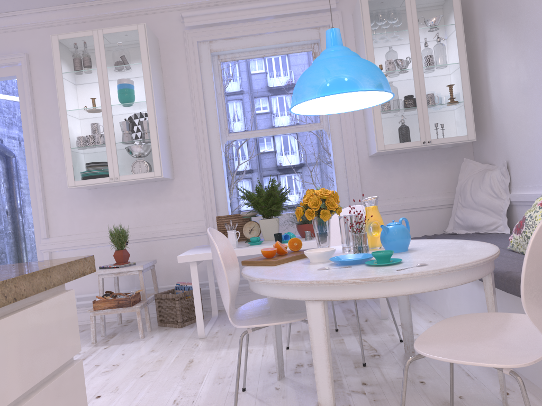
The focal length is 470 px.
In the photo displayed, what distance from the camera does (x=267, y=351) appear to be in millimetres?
2935

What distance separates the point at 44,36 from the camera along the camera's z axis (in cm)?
437

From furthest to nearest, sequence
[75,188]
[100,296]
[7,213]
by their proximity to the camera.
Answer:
[7,213], [75,188], [100,296]

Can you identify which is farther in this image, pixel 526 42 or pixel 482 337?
pixel 526 42

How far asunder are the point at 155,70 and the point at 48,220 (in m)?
1.73

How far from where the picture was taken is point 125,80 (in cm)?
395

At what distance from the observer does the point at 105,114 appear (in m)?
3.96

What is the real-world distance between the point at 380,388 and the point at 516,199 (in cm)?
207

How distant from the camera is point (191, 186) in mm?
4337

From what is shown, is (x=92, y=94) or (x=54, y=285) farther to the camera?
(x=92, y=94)

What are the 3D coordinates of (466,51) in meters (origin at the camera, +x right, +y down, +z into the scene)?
(1.61, -1.25, 3.87)

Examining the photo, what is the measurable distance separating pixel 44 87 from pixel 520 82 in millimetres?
4020

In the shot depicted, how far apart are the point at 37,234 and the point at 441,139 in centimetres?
375

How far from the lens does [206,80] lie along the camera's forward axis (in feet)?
14.3

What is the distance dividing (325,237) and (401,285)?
0.80 meters

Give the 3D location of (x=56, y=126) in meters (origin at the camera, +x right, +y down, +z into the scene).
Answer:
(-1.99, -0.71, 4.37)

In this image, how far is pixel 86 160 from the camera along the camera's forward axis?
156 inches

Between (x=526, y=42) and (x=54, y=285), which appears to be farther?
(x=526, y=42)

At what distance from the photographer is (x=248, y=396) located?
7.48ft

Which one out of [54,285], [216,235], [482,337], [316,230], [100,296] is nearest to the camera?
[54,285]

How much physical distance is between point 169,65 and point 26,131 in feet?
4.93

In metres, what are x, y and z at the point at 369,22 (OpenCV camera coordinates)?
(0.82, -1.49, 3.88)

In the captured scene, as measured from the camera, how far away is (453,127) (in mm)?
3866
